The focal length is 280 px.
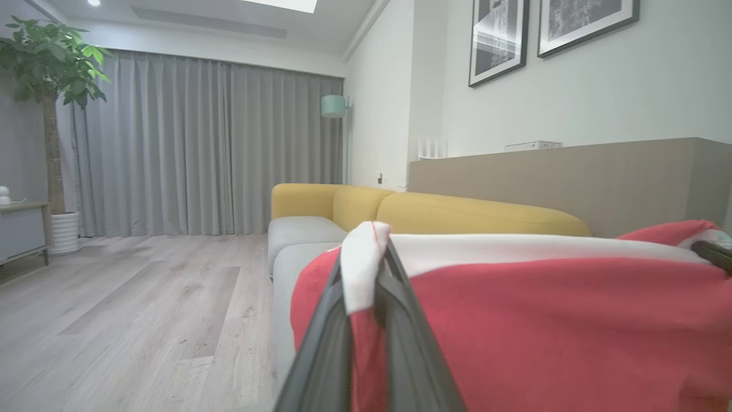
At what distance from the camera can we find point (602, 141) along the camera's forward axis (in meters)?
1.058

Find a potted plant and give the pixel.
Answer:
[46, 63]

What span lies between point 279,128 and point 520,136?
2947mm

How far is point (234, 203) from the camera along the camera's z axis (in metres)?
3.475

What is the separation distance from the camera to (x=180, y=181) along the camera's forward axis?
3.262 m

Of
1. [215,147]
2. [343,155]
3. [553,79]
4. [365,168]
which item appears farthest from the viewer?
[343,155]

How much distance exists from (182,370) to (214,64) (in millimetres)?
3449

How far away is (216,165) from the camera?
3376mm

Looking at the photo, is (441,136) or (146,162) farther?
(146,162)

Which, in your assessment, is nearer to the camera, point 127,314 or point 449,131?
point 127,314

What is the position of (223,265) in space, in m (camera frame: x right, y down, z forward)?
(-1.183, 0.386, 2.294)

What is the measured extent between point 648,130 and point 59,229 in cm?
387.0

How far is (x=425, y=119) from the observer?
204.7 centimetres

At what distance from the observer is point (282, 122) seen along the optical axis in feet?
11.685

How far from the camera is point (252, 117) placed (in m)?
3.435

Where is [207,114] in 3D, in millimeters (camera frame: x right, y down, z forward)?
(-1901, -1237, 3276)

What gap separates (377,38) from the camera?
8.427ft

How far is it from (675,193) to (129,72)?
173.62 inches
